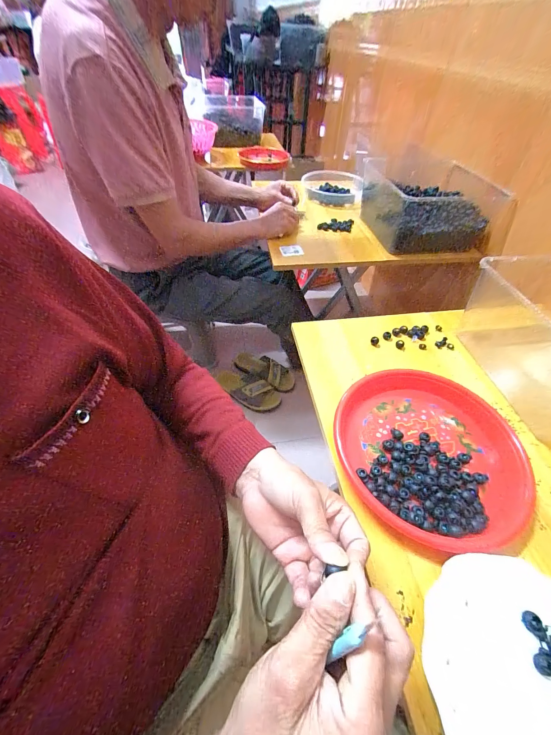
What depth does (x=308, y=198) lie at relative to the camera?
3.268ft

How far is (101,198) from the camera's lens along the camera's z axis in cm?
62.8

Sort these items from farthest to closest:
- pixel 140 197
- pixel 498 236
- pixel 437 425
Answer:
pixel 498 236
pixel 140 197
pixel 437 425

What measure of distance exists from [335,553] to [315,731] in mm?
84

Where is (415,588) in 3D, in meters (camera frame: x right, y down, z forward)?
(0.151, 0.238, 0.283)

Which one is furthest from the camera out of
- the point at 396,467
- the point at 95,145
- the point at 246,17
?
the point at 246,17

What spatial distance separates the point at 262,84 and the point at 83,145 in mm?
2190

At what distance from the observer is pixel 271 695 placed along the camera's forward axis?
5.62 inches

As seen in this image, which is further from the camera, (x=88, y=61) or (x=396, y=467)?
(x=88, y=61)

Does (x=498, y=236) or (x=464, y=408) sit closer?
(x=464, y=408)

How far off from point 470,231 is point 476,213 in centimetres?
4.6

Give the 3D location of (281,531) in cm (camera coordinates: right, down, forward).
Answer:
(0.7, 15.7, 26.0)

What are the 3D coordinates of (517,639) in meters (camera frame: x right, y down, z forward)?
(0.239, 0.269, 0.253)

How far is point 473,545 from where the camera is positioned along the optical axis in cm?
29.0

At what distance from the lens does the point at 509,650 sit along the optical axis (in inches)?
9.78

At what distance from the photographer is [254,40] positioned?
69.59 inches

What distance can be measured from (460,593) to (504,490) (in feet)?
0.460

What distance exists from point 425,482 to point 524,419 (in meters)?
0.236

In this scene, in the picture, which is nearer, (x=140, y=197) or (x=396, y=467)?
(x=396, y=467)

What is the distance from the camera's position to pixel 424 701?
9.15 inches

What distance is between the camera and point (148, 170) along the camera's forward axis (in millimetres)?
566

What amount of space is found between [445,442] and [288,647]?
342 millimetres

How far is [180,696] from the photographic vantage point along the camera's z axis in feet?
0.836
